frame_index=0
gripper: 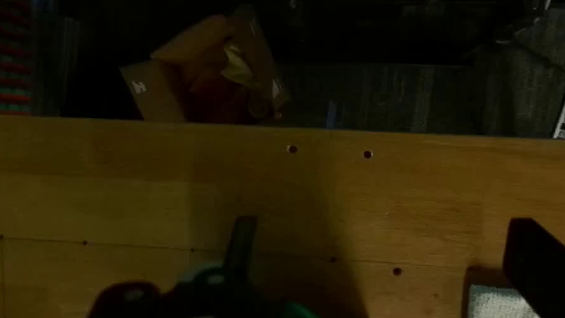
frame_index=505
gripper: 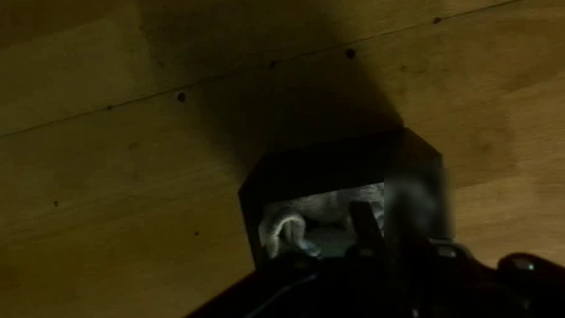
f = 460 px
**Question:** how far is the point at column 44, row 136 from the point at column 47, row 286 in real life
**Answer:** 0.16 m

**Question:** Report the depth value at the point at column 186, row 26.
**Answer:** 0.42 m

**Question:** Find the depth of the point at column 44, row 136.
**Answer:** 0.45 m

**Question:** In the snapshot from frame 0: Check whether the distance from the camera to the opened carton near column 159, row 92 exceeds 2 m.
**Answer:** no

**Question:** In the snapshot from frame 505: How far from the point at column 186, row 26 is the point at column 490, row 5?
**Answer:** 0.26 m

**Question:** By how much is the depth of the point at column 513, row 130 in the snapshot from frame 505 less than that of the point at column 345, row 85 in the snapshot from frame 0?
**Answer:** 0.97 m

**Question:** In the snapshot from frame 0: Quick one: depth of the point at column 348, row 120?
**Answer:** 1.39 m

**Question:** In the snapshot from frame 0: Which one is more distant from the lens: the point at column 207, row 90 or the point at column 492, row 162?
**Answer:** the point at column 207, row 90

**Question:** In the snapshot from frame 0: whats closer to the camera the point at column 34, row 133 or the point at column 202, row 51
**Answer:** the point at column 34, row 133

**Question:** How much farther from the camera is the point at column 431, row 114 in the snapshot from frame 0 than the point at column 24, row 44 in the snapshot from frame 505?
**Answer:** 0.92 m

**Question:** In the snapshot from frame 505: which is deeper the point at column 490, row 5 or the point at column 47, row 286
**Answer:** the point at column 47, row 286

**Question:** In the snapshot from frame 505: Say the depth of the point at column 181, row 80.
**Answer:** 0.43 m

